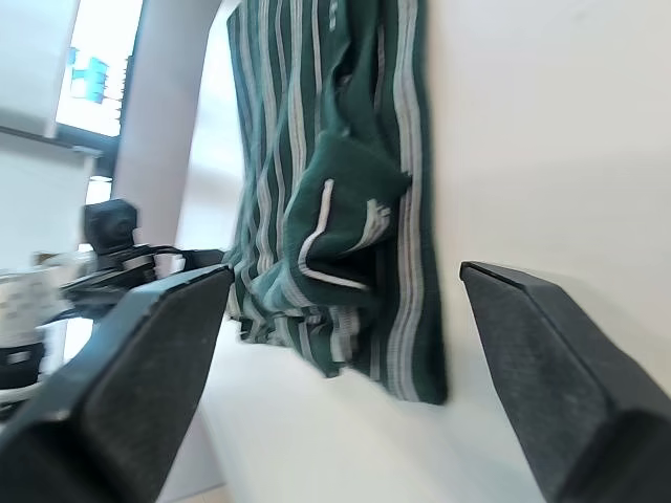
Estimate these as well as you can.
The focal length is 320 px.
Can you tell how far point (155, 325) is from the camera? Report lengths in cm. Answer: 6.2 cm
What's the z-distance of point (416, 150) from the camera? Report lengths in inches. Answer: 4.9 in
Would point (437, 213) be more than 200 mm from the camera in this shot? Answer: No
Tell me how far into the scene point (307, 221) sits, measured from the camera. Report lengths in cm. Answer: 11.5 cm
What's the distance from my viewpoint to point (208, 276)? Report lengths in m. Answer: 0.086 m
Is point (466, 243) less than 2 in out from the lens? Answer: No
